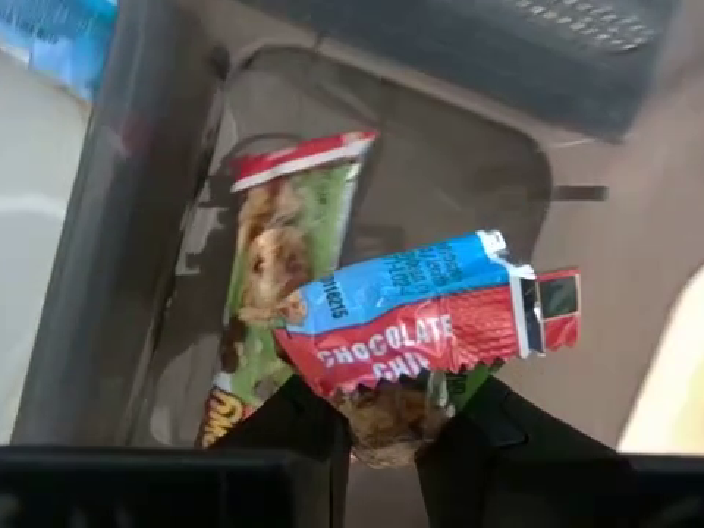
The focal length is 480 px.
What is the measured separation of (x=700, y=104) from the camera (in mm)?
201

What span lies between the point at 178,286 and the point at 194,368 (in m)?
0.029

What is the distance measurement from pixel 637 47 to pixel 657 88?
18 mm

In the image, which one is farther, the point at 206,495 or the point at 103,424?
the point at 103,424

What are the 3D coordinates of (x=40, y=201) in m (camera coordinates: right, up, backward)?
(-0.096, 0.019, -0.138)

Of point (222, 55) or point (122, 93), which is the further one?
point (222, 55)

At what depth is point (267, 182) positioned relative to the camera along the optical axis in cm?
13.0

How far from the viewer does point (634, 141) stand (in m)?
0.196

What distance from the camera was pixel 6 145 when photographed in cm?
13.4

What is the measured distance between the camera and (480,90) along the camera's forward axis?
0.177 meters

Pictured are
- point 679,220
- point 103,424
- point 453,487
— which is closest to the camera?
point 453,487

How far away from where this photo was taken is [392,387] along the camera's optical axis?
0.070 metres

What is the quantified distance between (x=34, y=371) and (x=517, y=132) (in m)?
0.184

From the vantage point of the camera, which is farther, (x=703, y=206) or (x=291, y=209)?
(x=703, y=206)

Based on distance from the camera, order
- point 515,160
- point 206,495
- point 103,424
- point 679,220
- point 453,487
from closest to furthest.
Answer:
1. point 206,495
2. point 453,487
3. point 103,424
4. point 515,160
5. point 679,220

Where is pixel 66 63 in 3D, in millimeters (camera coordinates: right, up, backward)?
(-75, 52, -118)

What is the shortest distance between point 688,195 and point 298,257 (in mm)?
175

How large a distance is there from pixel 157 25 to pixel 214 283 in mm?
81

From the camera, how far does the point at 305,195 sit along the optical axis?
12.8cm

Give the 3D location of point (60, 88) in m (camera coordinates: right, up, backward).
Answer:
(-0.088, 0.053, -0.136)

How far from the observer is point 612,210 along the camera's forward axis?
0.197 meters

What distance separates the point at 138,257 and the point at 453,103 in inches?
4.78

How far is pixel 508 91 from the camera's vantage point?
17.9 centimetres
